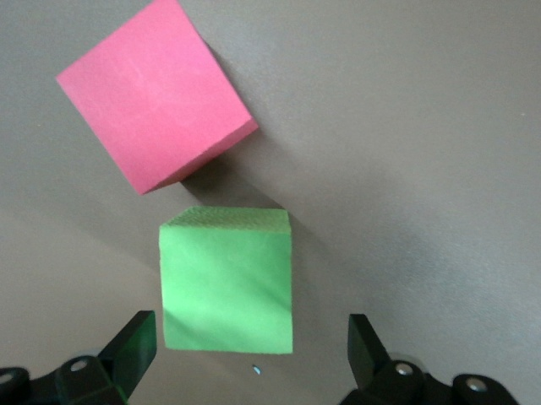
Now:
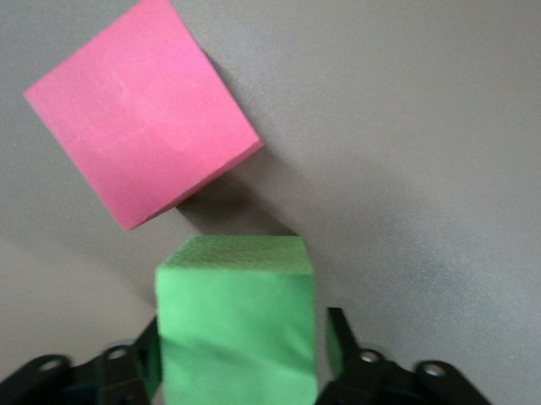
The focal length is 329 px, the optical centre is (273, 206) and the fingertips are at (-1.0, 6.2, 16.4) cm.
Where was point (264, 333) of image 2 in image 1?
[249, 282]
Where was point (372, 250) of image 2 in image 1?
[354, 222]
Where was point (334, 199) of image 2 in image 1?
[320, 176]
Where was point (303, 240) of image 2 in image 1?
[287, 212]
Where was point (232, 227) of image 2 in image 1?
[229, 201]
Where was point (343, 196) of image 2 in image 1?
[329, 173]
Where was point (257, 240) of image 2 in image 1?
[247, 210]
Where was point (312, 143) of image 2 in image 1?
[301, 126]
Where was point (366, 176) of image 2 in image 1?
[350, 156]
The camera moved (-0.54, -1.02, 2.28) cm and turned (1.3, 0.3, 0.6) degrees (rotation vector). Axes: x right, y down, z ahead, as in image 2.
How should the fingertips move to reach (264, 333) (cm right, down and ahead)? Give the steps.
Match in image 1: (249, 282)
Lens distortion: small
Without the rotation = (249, 282) rotated by (-1.3, -0.3, -0.6) degrees = (248, 290)
Shift in y = 290 - 333 = -43 px
Pixels from centre = 290 - 206 = 84 px
Depth = (focal length · move down - pixels from centre · move ahead) / shift = (329 · (-1.02) - 84 · 2.28) / (-43) = (-335.58 - 191.52) / (-43) = -527.1 / (-43) = 12.3 cm
Right of the camera = (x - centre x) · depth / focal length = (264 - 273) · 12.3 / 329 = -0.3 cm
Down from the camera = (y - centre y) · depth / focal length = (333 - 206) · 12.3 / 329 = 4.7 cm
Offset = (right, down, depth) - fingertips = (-0.3, 4.7, 12.3) - (-1.0, 6.2, 16.4) = (0.7, -1.5, -4.1) cm
Between the fingers? maybe
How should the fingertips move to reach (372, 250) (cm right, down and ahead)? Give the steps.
Match in image 1: (354, 222)
Lens distortion: small
Without the rotation = (354, 222) rotated by (-1.3, -0.3, -0.6) degrees = (352, 229)
Shift in y = 229 - 250 = -21 px
Pixels from centre = 229 - 206 = 23 px
Depth = (focal length · move down - pixels from centre · move ahead) / shift = (329 · (-1.02) - 23 · 2.28) / (-21) = (-335.58 - 52.44) / (-21) = -388.02 / (-21) = 18.5 cm
Right of the camera = (x - centre x) · depth / focal length = (372 - 273) · 18.5 / 329 = 5.6 cm
Down from the camera = (y - centre y) · depth / focal length = (250 - 206) · 18.5 / 329 = 2.5 cm
Offset = (right, down, depth) - fingertips = (5.6, 2.5, 18.5) - (-1.0, 6.2, 16.4) = (6.6, -3.7, 2.1) cm
Between the fingers? no
